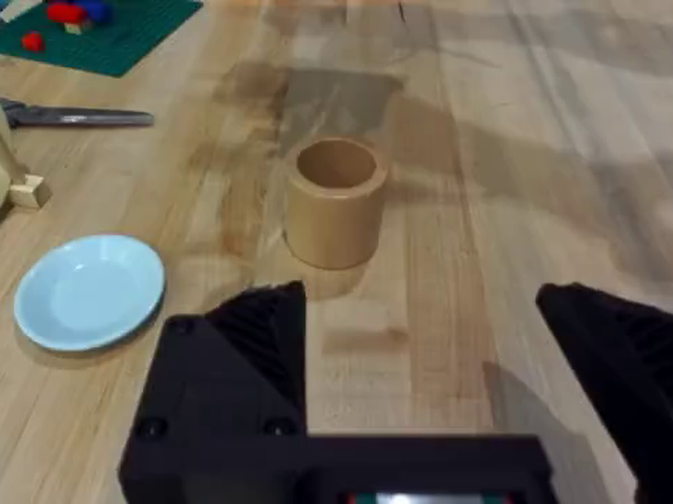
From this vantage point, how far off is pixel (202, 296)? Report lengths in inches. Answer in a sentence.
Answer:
The distance from the camera to pixel (202, 296) comes out to 11.2 inches.
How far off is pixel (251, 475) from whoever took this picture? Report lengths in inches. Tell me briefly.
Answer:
In camera coordinates, pixel (251, 475) has a depth of 4.4 inches.
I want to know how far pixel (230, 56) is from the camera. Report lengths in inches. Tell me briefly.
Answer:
Along the camera's viewing axis, pixel (230, 56) is 18.5 inches out.
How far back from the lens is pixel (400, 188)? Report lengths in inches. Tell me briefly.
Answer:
Measured from the camera, pixel (400, 188) is 14.0 inches away.
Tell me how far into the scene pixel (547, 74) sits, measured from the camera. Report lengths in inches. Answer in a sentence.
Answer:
The estimated depth of pixel (547, 74) from the camera is 18.5 inches.
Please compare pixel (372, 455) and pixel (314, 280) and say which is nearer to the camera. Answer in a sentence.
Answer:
Weighing pixel (372, 455) against pixel (314, 280) for camera distance, the nearer is pixel (372, 455).
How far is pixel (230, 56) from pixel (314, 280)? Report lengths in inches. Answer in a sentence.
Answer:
The vector from pixel (230, 56) to pixel (314, 280) has a length of 10.9 inches.
